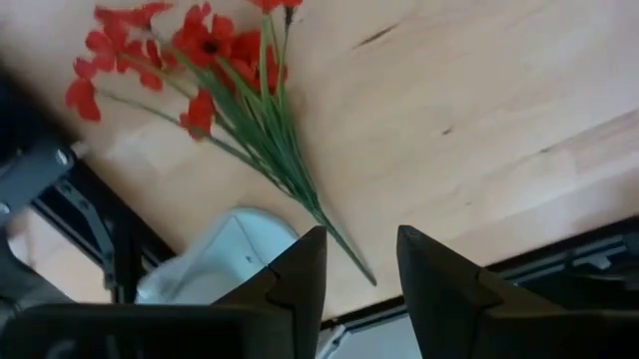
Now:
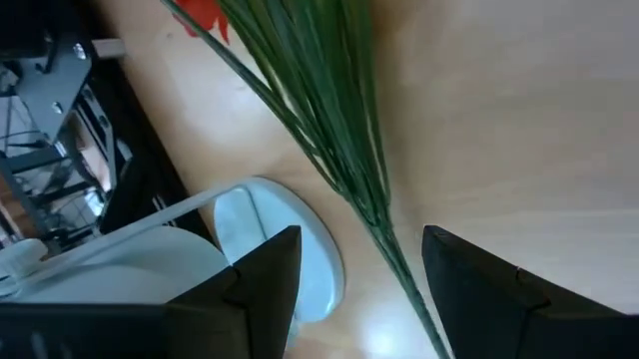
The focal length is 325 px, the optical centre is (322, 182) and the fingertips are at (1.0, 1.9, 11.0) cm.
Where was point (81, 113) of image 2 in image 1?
[39, 205]
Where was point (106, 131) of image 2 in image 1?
[86, 212]
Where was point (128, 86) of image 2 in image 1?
[94, 174]
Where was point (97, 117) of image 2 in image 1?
[74, 203]
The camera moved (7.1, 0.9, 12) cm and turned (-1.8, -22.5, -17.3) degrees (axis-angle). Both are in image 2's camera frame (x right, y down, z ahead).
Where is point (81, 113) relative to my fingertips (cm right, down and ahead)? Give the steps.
In image 1: (39, 205)
Lens distortion: small
With the camera's turn undone = (39, 205) rotated by (1.8, 22.5, 17.3) degrees = (217, 140)
Parallax in x = 217 − 81 = 136 px
Pixels from centre = 217 − 322 = -105 px
Depth = (focal length × move right − pixels from centre × move ahead) / parallax = (325 × 7.1 − (-105) × 12) / 136 = (2307.5 − (-1260)) / 136 = 3567.5 / 136 = 26.2 cm
Right of the camera ≈ -19.7 cm
Down from the camera ≈ -5.7 cm
Offset = (right, down, depth) − fingertips = (-19.7, -5.7, 26.2) − (1.0, 1.9, 11.0) = (-20.7, -7.6, 15.2) cm
Between the fingers? no
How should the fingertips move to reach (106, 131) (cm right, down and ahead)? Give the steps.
In image 1: (86, 212)
Lens distortion: small
With the camera's turn undone = (86, 212) rotated by (1.8, 22.5, 17.3) degrees = (245, 155)
Parallax in x = 245 − 106 = 139 px
Pixels from centre = 245 − 322 = -77 px
Depth = (focal length × move right − pixels from centre × move ahead) / parallax = (325 × 7.1 − (-77) × 12) / 139 = (2307.5 − (-924)) / 139 = 3231.5 / 139 = 23.2 cm
Right of the camera ≈ -15.6 cm
Down from the camera ≈ -3.8 cm
Offset = (right, down, depth) − fingertips = (-15.6, -3.8, 23.2) − (1.0, 1.9, 11.0) = (-16.6, -5.7, 12.2) cm
Between the fingers? no
